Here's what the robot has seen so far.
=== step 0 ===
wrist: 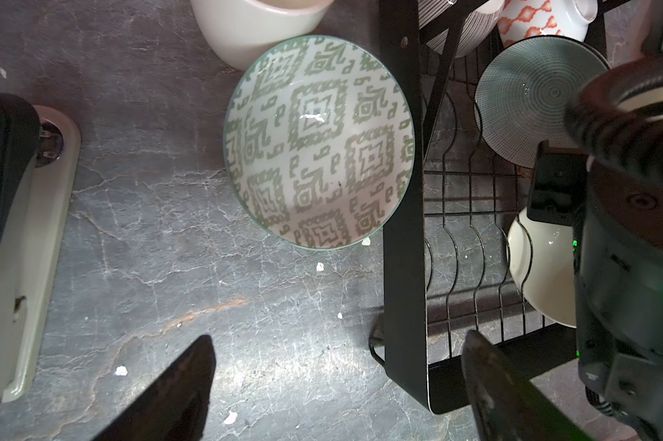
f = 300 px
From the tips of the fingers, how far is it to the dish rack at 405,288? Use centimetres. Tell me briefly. Close to 13.5 cm.
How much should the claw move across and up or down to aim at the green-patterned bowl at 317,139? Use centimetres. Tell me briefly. The offset is 1.4 cm to the left and 1.4 cm up.
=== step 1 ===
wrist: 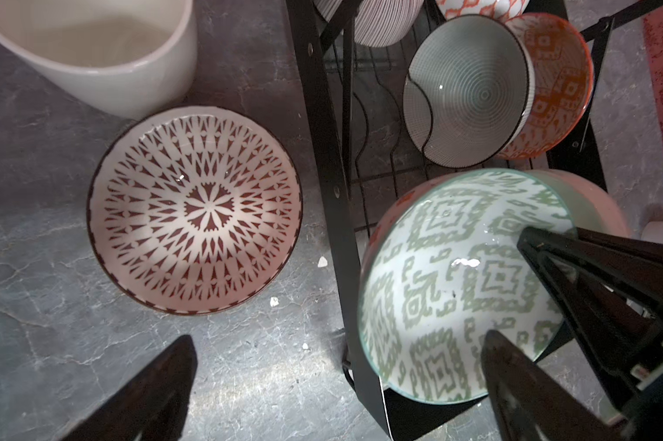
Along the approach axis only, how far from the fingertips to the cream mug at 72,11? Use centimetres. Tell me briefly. That'd be 13.3 cm.
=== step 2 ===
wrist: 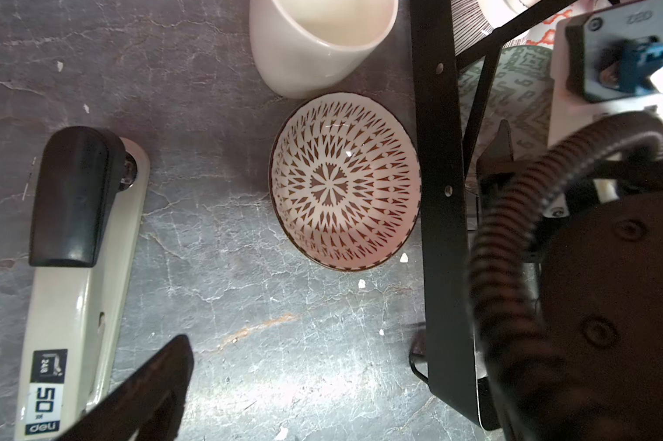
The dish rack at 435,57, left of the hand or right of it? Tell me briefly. The answer is right.
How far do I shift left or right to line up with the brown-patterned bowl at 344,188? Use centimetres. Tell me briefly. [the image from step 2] 0.8 cm to the right to line up with the brown-patterned bowl at 344,188.
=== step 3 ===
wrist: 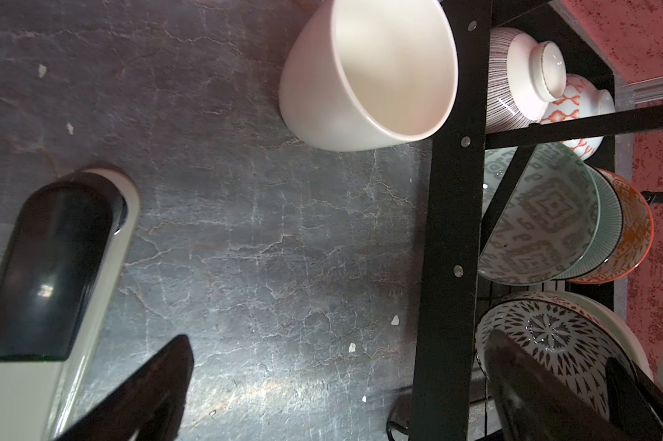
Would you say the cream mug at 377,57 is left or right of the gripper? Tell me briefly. Right!
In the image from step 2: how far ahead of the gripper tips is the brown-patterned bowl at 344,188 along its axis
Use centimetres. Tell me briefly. The brown-patterned bowl at 344,188: 15.6 cm.
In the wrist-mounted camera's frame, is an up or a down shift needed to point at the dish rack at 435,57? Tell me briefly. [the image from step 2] It has to go up to point at the dish rack at 435,57.
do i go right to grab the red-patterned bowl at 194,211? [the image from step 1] No.
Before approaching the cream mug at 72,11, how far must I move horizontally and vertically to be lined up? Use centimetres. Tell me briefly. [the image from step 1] Slide 15.1 cm to the left and 9.3 cm up.
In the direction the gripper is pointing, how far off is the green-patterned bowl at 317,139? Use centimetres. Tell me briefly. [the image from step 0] 15.1 cm from the fingertips.
